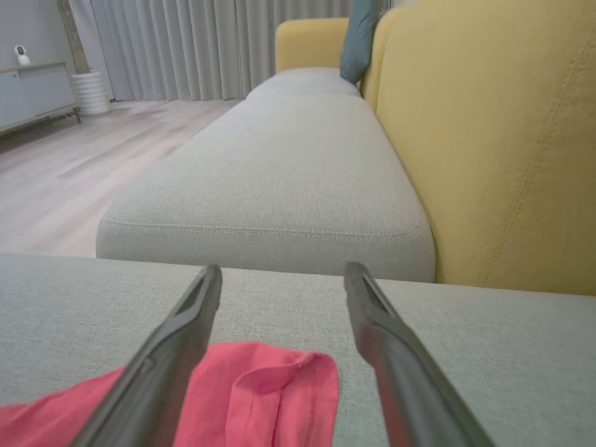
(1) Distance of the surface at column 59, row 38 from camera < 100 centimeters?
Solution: No
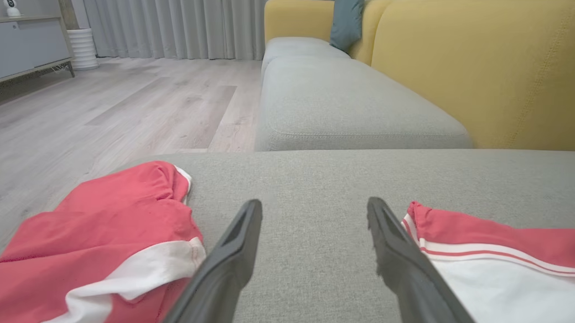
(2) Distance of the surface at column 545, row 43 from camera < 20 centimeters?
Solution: No
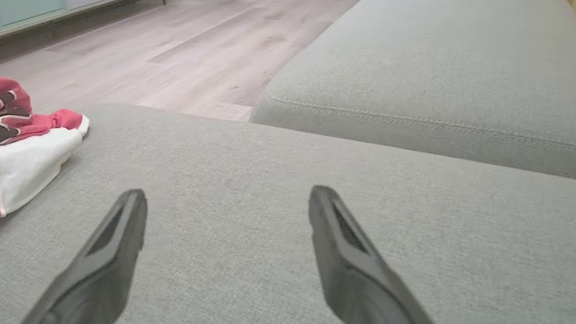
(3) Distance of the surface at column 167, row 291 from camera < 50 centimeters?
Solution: Yes
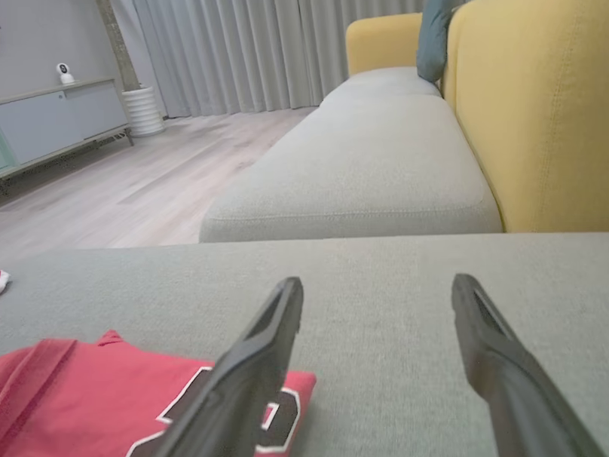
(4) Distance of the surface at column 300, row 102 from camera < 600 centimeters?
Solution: Yes
